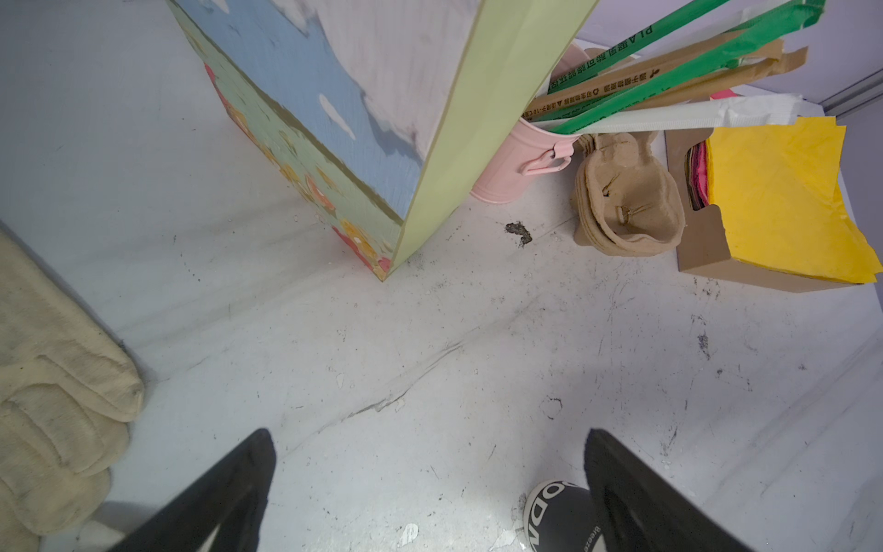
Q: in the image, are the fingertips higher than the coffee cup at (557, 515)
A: yes
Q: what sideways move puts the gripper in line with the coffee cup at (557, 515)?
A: 9.8 centimeters right
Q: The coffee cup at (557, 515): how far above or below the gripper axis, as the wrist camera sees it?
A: 17.9 centimeters down
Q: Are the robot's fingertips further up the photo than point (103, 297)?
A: no
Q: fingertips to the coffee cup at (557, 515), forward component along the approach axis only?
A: approximately 7.4 centimeters
